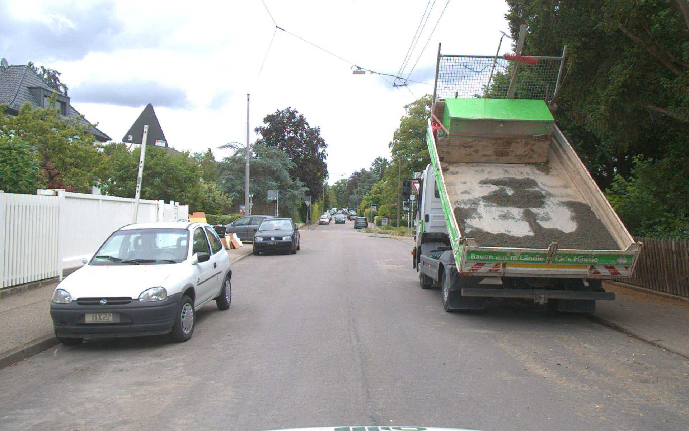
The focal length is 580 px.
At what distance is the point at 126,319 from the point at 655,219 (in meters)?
11.7

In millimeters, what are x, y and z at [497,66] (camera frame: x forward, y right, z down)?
(10629, 2702, -2544)

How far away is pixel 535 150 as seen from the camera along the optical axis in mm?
10462

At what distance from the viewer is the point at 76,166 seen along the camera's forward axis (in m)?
24.4

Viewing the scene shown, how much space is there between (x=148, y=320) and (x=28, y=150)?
1845 cm

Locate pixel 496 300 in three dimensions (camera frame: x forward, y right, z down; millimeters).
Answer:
(9172, 2319, 1339)

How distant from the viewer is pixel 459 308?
8.98m

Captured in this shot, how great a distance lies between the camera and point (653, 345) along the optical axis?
7.15 m

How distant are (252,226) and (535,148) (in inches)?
876

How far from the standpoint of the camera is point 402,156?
246 ft

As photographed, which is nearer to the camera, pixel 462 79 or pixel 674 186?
pixel 462 79

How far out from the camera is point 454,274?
29.3ft

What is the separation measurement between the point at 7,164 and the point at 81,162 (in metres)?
2.82

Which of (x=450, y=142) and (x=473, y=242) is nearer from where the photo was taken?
(x=473, y=242)

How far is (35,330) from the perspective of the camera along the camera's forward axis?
7459 millimetres

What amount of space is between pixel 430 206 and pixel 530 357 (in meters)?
6.20

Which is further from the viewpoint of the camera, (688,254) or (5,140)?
(5,140)

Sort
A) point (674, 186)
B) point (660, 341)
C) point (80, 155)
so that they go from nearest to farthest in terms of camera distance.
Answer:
point (660, 341) < point (674, 186) < point (80, 155)

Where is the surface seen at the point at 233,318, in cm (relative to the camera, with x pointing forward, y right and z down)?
(882, -178, 154)

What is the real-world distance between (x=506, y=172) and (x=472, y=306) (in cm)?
268

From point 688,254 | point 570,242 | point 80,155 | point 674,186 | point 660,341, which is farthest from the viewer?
point 80,155

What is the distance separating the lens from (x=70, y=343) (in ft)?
23.1

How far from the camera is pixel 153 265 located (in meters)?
7.42
